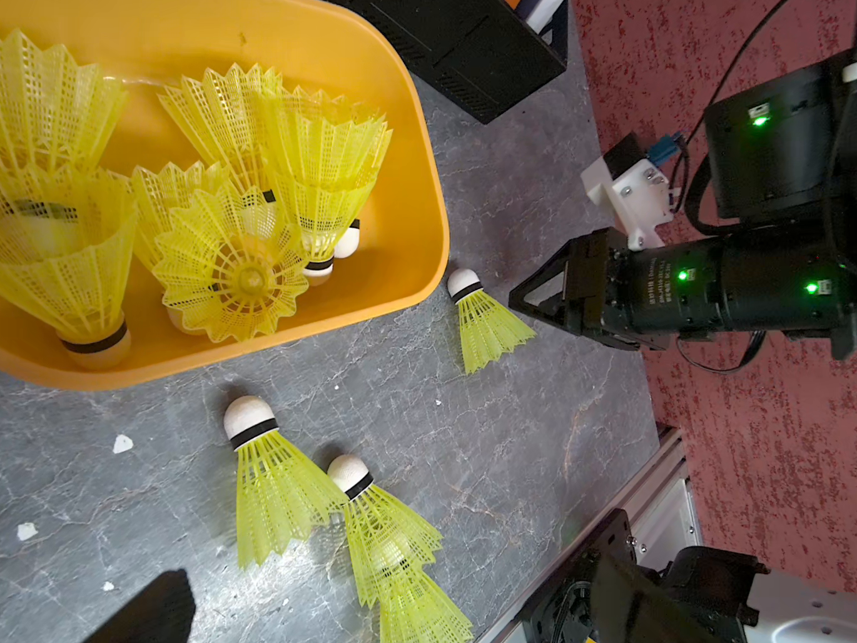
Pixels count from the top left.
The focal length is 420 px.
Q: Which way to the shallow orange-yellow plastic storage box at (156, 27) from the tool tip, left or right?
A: left
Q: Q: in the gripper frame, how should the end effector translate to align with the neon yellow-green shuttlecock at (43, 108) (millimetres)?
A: left by 140 and up by 92
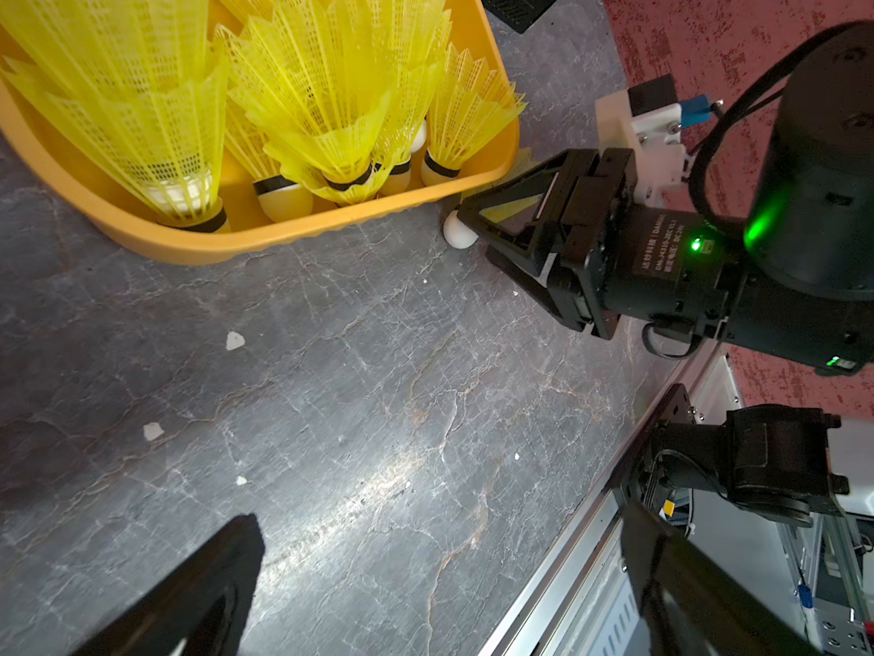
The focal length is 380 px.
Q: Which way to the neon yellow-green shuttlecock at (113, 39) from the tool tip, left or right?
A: left
